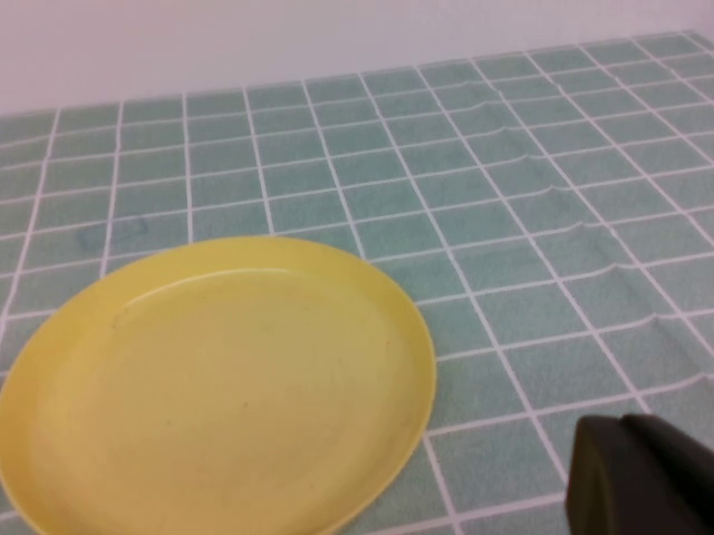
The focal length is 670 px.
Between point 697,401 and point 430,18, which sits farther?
point 430,18

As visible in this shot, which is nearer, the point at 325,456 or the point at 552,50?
the point at 325,456

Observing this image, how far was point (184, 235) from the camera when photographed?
0.44 metres

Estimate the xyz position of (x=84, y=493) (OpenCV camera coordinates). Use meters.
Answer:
(-0.113, 0.094, 0.291)

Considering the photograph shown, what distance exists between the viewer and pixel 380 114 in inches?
21.96

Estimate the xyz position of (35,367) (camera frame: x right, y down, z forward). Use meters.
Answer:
(-0.154, 0.045, 0.335)

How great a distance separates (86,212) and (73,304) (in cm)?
12.4

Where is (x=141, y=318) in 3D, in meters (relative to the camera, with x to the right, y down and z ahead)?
(-0.113, 0.024, 0.370)

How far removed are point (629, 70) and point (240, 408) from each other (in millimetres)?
481

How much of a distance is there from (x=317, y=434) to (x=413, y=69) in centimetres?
40.8

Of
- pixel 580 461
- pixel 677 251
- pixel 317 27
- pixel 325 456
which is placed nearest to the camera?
pixel 580 461

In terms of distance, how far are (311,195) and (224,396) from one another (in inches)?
7.25

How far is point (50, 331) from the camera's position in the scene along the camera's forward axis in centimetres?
34.8

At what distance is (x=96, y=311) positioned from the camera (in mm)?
366

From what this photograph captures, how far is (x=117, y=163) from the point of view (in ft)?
1.67

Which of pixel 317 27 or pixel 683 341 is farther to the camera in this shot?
pixel 317 27

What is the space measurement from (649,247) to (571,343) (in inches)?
4.14

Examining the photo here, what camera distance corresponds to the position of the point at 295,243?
1.287 ft

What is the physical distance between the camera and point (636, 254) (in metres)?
0.42

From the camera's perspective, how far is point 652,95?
22.49 inches

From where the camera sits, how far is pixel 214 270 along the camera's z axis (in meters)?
0.39

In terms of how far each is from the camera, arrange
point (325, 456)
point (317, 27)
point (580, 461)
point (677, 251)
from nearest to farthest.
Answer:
point (580, 461) → point (325, 456) → point (677, 251) → point (317, 27)

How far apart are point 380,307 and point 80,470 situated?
0.545 feet
